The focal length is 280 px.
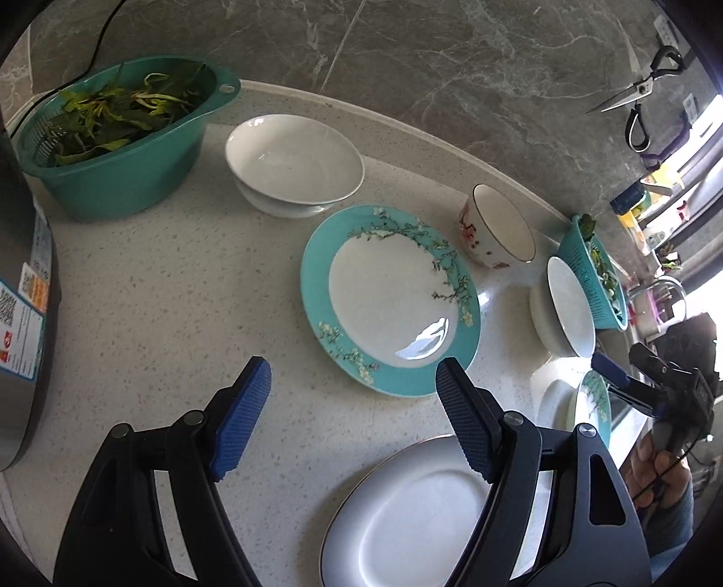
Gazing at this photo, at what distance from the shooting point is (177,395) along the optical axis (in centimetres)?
15.1

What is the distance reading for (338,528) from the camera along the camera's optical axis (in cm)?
13.8

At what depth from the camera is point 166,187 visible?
0.639 ft

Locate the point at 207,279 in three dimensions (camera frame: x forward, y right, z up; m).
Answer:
(0.194, -0.112, 0.012)

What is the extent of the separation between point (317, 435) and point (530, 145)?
1.474 feet

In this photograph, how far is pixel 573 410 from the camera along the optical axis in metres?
0.293

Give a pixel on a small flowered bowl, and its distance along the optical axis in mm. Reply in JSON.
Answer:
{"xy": [497, 225], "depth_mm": 344}

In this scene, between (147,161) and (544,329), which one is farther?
(544,329)

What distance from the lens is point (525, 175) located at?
0.365 m

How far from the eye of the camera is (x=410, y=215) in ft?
0.956

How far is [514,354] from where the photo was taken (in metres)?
0.293

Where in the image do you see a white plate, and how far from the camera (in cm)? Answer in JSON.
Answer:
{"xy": [406, 510], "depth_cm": 16.8}

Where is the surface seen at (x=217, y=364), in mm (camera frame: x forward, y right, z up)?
(172, -94, -48)

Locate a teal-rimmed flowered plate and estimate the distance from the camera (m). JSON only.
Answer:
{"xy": [393, 303], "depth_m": 0.251}

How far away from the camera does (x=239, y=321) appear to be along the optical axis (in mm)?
191

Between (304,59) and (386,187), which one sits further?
(386,187)

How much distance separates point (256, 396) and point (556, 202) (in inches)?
22.34

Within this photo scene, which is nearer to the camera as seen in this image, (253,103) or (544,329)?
(253,103)

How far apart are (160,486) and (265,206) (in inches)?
8.56

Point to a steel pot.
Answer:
[22,316]

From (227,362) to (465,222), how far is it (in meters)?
0.282
